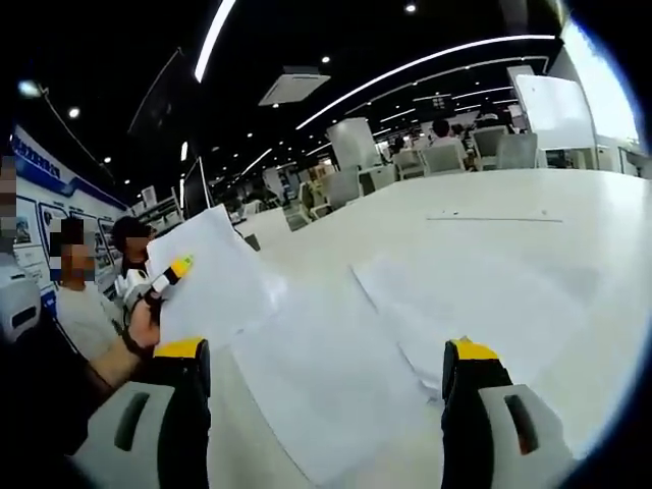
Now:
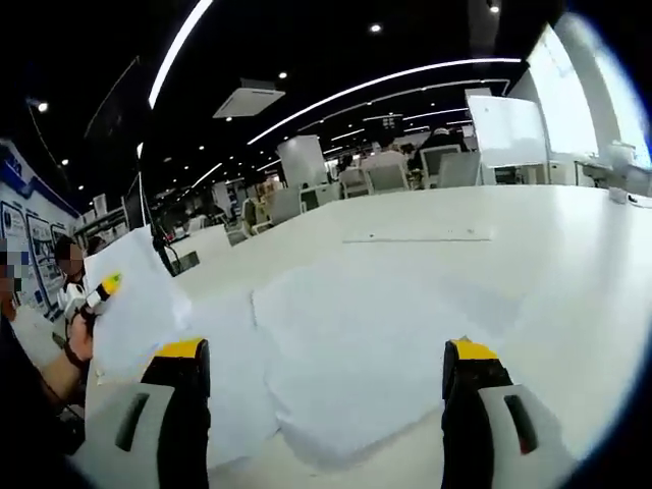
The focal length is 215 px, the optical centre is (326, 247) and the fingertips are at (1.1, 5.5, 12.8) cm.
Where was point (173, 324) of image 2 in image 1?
[263, 306]
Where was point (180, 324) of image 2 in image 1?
[274, 305]
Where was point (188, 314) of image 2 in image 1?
[282, 294]
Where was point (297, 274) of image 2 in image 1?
[395, 251]
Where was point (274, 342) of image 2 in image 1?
[396, 320]
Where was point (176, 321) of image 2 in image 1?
[270, 302]
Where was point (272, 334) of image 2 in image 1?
[391, 312]
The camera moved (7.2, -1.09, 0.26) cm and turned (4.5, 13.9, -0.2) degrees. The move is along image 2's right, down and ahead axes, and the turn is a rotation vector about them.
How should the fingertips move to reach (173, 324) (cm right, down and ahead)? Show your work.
Same point in image 1: (263, 306)
Lens distortion: too large to triangulate
Estimated depth ≈ 24.0 cm
Right of the camera ≈ -22.3 cm
Down from the camera ≈ 11.3 cm
From the fingertips = (right, down, depth) - fingertips = (-22.3, 11.3, 24.0) - (1.1, 5.5, 12.8) = (-23.4, 5.8, 11.2) cm
Is that point where the fingertips would close? no
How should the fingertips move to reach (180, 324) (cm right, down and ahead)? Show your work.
Same point in image 1: (274, 305)
Lens distortion: too large to triangulate
Estimated depth ≈ 24.5 cm
Right of the camera ≈ -21.2 cm
Down from the camera ≈ 11.2 cm
From the fingertips = (right, down, depth) - fingertips = (-21.2, 11.2, 24.5) - (1.1, 5.5, 12.8) = (-22.3, 5.7, 11.7) cm
Is that point where the fingertips would close? no
